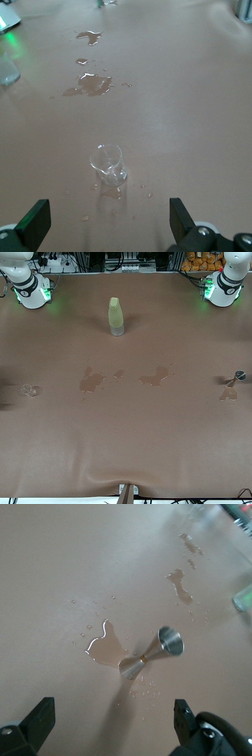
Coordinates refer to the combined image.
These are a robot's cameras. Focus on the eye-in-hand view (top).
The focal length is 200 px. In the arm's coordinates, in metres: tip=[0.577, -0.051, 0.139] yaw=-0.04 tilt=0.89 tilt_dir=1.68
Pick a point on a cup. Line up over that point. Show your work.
Cup: pixel (107, 164)
Spot straight below the gripper: (136, 248)
Offset right in the image ≈ -0.046 m
Offset up in the image ≈ 0.140 m
Image right, in the arm's axes = (cos(yaw), sin(yaw)) = (cos(-0.04), sin(-0.04)) = (0.999, -0.040)
Image up, in the arm's axes = (-sin(yaw), cos(yaw)) = (0.040, 0.999)
Move = offset right * image right + offset up * image up = -0.046 * (0.999, -0.040) + 0.140 * (0.040, 0.999) = (-0.040, 0.142) m
Target = tip + move = (0.577, -0.051) + (-0.040, 0.142) = (0.537, 0.091) m
Distance to move = sqrt((-0.040)^2 + 0.142^2) = 0.148 m
Lined up before the move (within 0.02 m)? 0.148 >= 0.02, so no
